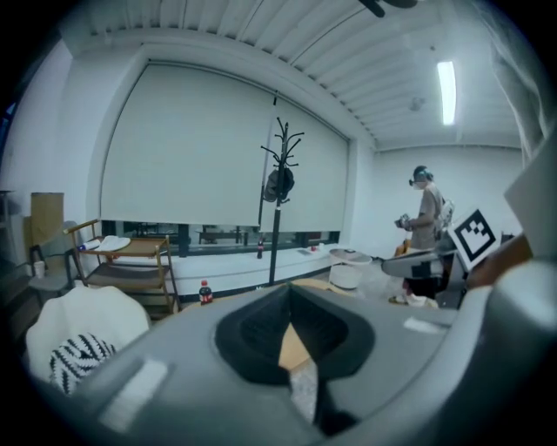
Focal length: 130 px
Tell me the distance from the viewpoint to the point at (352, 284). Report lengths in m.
About 1.52m
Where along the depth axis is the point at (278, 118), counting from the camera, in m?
About 0.90m
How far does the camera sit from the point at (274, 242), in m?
About 1.09m
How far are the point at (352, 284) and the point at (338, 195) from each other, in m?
About 1.53m
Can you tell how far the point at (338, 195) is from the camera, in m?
About 2.33m
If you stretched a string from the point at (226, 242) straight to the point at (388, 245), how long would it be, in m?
About 3.33m
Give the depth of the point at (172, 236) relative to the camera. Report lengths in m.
About 1.22m
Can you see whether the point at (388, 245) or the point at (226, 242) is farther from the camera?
The point at (388, 245)
